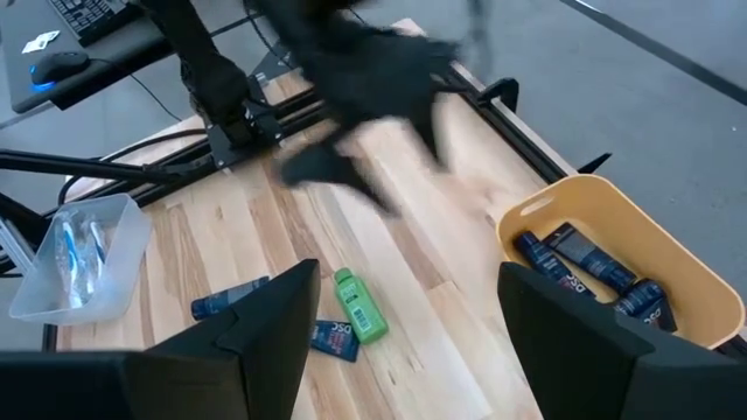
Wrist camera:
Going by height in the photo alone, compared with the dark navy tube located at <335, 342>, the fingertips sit higher.
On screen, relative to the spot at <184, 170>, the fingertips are lower.
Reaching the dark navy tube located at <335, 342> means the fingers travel 2.3 inches left, 9.8 inches down and 10.8 inches forward.
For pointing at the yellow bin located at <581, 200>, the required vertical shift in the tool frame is down.
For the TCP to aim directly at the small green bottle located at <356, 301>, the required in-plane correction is 1.3 inches left and 8.3 inches down.
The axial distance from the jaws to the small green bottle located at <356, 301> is 11.8 inches.
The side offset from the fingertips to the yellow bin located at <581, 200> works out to 9.4 inches right.
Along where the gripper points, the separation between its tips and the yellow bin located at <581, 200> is 13.3 inches.
